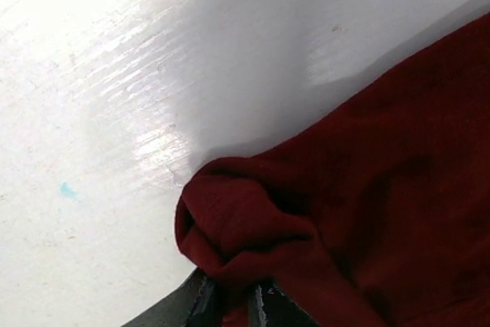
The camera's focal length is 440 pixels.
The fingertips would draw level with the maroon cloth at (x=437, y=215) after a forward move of nineteen millimetres.
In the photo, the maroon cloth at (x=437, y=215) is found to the right of the gripper.
